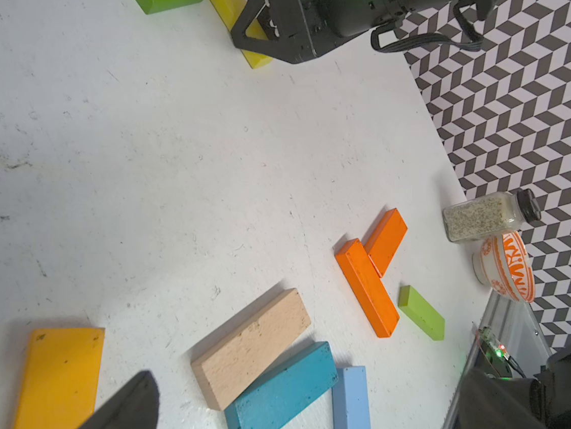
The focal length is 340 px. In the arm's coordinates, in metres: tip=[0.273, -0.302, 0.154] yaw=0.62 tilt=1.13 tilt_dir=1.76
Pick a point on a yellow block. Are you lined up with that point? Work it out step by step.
Yellow block: at (57, 398)
Spot straight below the gripper: (127, 377)
Offset right in the picture: about -0.033 m
Offset up in the picture: about -0.008 m
Picture right, in the arm's axes = (cos(yaw), sin(yaw)) = (cos(0.62), sin(0.62)) = (0.814, 0.581)
Picture up, in the arm's axes = (-sin(yaw), cos(yaw)) = (-0.581, 0.814)
Move = offset right * picture right + offset up * picture up = -0.033 * (0.814, 0.581) + (-0.008) * (-0.581, 0.814) = (-0.022, -0.026) m
Goal = tip + move = (0.273, -0.302) + (-0.022, -0.026) = (0.251, -0.328) m
Distance to move = sqrt((-0.022)^2 + (-0.026)^2) = 0.034 m
Lined up (within 0.02 m)? 0.034 >= 0.02, so no
